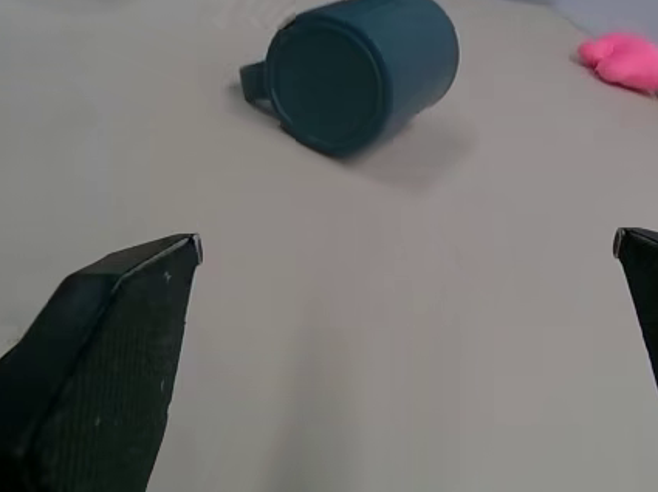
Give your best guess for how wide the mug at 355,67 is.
2.8 inches.
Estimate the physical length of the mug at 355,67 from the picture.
4.5 inches.
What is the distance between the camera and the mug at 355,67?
11.7 inches.
